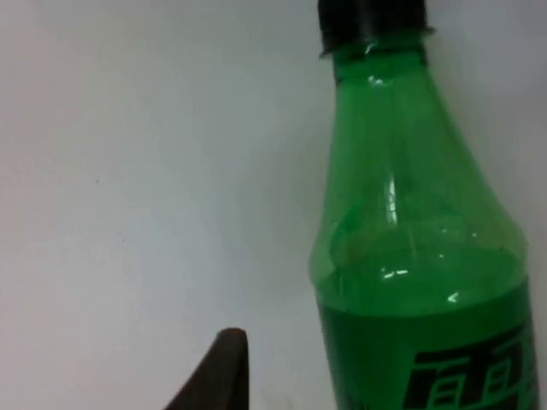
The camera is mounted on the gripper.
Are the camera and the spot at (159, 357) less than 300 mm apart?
Yes.

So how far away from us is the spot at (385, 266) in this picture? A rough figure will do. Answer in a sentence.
I'd estimate 132 mm.

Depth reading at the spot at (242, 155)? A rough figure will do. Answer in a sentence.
It's 176 mm away.

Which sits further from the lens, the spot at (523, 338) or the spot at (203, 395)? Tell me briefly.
Looks like the spot at (523, 338).

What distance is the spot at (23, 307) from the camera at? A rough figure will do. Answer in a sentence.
Its depth is about 183 mm.

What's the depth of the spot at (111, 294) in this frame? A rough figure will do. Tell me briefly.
Maybe 182 mm.

